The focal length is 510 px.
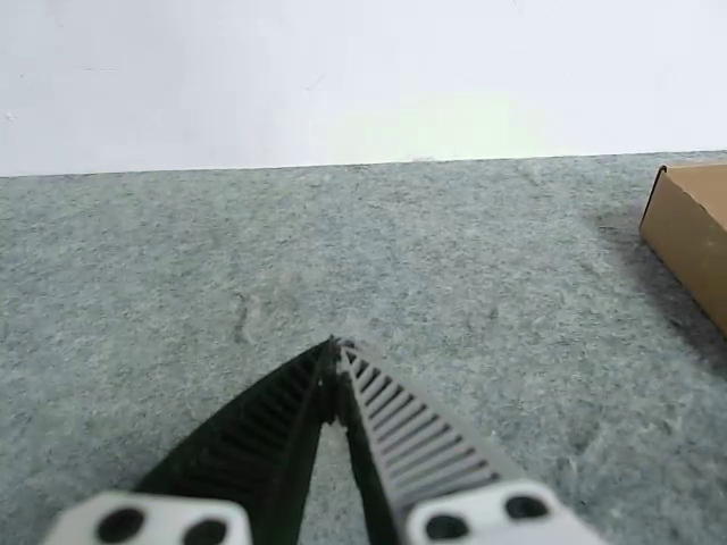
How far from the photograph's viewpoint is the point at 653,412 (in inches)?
9.28

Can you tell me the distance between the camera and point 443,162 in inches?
17.72

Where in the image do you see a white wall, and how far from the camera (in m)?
(341, 80), 0.414 m

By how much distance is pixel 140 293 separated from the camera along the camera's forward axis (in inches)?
12.94

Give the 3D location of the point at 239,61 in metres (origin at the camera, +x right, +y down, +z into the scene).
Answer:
(-0.098, -0.169, 0.406)

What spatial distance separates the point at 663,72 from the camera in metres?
0.406

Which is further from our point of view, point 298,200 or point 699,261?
point 298,200

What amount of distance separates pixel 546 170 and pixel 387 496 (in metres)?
0.398

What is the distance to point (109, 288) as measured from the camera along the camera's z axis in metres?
0.335

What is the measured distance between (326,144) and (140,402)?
0.895ft

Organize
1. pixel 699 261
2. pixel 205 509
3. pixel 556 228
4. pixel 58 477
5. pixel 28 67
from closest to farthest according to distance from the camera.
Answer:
pixel 205 509, pixel 58 477, pixel 699 261, pixel 556 228, pixel 28 67

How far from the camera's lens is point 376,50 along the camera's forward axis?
1.311ft

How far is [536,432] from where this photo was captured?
231 millimetres

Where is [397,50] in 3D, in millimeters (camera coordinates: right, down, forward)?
(26, -175, 399)

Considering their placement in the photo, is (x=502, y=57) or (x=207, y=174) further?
(x=207, y=174)

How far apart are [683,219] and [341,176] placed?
0.255 metres

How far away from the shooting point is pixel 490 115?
0.430 meters

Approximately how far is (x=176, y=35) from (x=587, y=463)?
0.397 metres
